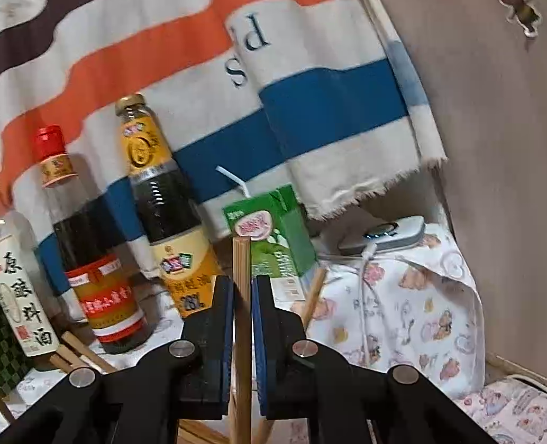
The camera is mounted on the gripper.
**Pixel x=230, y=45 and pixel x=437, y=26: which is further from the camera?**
Pixel x=230, y=45

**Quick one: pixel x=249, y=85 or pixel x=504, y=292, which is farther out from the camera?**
Pixel x=249, y=85

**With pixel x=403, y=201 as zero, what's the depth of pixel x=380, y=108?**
Approx. -84 millimeters

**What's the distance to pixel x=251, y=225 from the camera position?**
Approx. 311 millimeters

